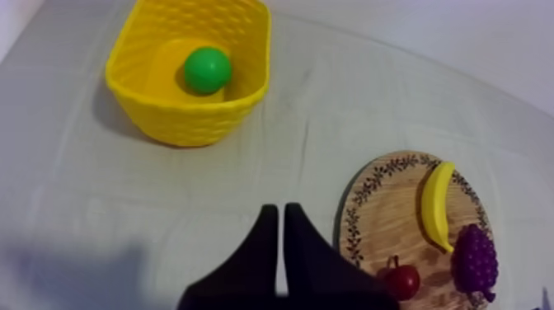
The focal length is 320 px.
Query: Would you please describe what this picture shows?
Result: A dark two-fingered gripper is above a pale surface holding a yellow basket with a green ball inside and a round wooden board with a banana, purple grapes and a red fruit on it.
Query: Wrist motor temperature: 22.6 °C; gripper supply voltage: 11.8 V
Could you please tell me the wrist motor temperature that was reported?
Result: It is 22.6 °C.
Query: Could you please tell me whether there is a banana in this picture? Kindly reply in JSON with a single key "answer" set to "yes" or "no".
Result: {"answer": "yes"}
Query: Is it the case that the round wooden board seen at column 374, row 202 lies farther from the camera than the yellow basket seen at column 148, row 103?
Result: Yep.
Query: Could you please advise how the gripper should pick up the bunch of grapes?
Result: Please close the fingers gently around the middle of the bunch and lift it slowly so that it isn't squashed.
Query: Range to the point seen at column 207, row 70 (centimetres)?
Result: 42.6 cm.
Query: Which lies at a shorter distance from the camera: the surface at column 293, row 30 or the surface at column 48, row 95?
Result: The surface at column 48, row 95.
